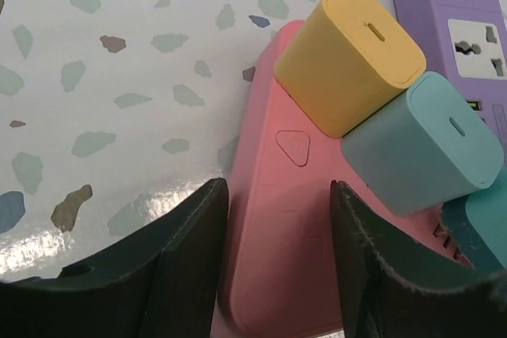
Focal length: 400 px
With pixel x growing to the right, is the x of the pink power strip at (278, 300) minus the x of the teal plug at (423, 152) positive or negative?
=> negative
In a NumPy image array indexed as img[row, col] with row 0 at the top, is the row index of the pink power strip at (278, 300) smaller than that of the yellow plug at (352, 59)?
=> no
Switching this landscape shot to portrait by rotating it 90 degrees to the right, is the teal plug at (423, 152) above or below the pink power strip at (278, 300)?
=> below
